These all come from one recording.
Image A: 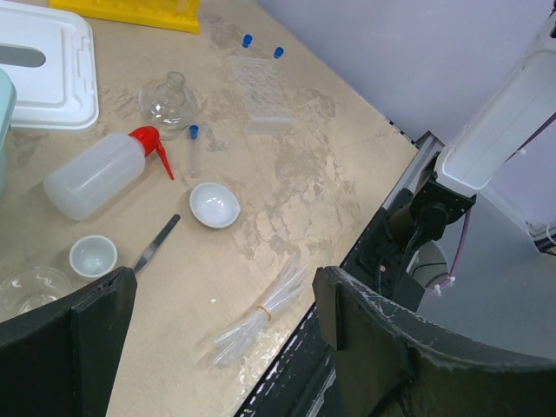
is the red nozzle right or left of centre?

left

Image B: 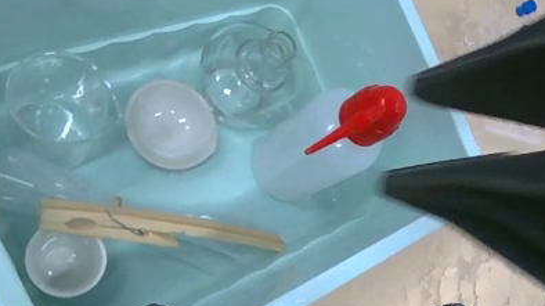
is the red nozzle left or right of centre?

right

